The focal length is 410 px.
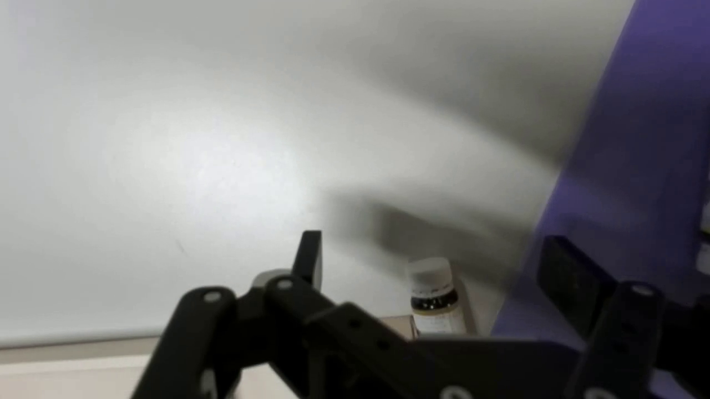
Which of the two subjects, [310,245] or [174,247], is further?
[174,247]

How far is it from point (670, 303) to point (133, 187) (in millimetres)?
235

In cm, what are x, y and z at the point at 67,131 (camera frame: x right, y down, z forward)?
(-15.3, -3.7, 21.5)

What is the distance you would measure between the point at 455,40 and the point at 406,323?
14.2 cm

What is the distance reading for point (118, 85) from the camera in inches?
8.25

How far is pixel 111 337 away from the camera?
22.9cm

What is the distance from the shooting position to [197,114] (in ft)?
0.685

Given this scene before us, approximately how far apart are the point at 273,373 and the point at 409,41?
0.615ft

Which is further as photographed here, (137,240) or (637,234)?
(137,240)

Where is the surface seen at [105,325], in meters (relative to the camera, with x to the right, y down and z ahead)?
(-0.141, 0.070, 0.229)

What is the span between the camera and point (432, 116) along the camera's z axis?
0.201 meters

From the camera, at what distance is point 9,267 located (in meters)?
0.229

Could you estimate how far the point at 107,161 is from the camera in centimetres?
21.6

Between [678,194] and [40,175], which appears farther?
[40,175]

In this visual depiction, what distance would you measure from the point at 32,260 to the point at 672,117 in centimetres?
33.9

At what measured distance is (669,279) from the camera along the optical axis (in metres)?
0.201

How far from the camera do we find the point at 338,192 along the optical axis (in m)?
0.209

